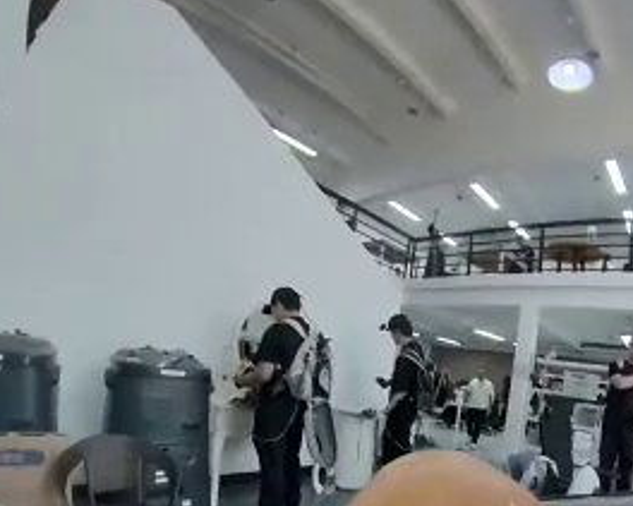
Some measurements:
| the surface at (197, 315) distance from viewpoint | 2646 mm |
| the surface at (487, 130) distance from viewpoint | 6059 mm |
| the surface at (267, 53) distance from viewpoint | 6196 mm |
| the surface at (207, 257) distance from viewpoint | 2746 mm |
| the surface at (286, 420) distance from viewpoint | 2119 mm |
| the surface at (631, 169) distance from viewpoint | 5176 mm |
